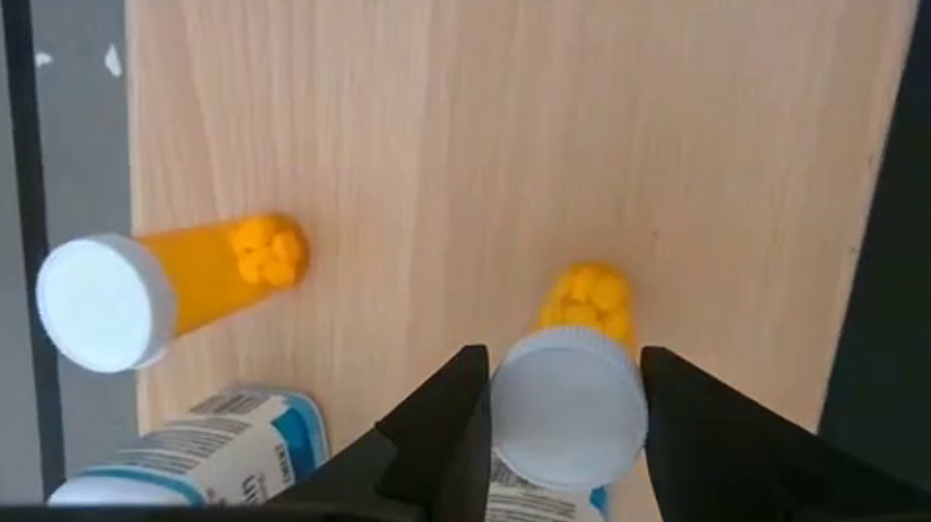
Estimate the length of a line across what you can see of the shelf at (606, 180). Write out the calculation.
Real size ≈ 18.9 cm
Opposite edges: (134, 180), (873, 180)
Size in the image = 873 - 134 = 739 px
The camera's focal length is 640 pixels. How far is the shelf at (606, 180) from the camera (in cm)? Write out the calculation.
Distance from the camera = focal length * real size / size in the image = 640 * 18.9 / 739 = 16.4 cm
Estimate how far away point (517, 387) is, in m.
0.10
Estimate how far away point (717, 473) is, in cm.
7.7
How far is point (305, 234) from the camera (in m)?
0.17
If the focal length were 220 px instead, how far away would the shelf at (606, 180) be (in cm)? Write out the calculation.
Distance from the camera = focal length * real size / size in the image = 220 * 18.9 / 739 = 5.6 cm
